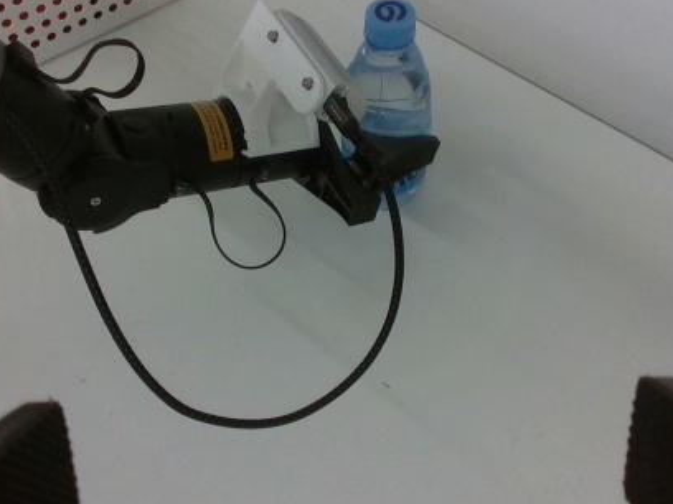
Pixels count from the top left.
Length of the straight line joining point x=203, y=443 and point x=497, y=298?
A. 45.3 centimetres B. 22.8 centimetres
B
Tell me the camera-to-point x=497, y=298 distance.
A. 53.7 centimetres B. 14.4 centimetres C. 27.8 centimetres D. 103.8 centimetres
A
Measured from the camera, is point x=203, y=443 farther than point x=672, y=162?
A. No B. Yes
A
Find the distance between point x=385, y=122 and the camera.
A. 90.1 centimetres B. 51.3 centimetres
B
